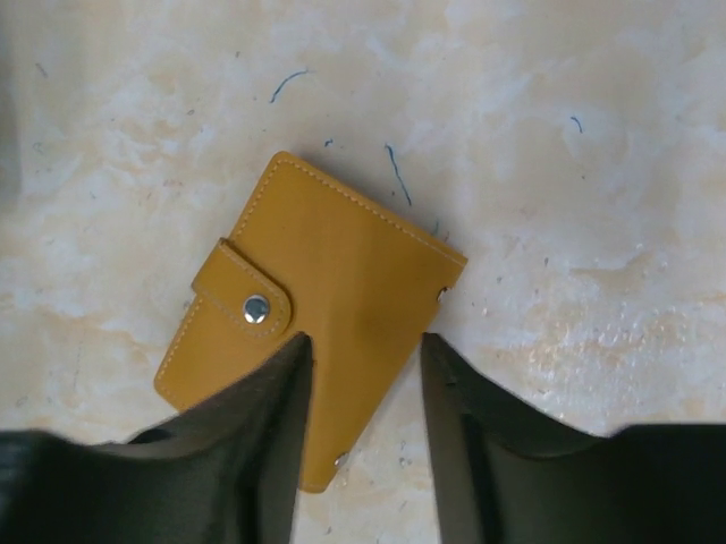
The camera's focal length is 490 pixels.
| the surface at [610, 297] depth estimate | 17.5 cm |
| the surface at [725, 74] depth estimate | 16.4 cm |
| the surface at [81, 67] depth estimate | 20.1 cm |
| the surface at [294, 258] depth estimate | 17.5 cm |
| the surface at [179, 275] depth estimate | 20.0 cm |
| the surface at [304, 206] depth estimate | 17.4 cm |
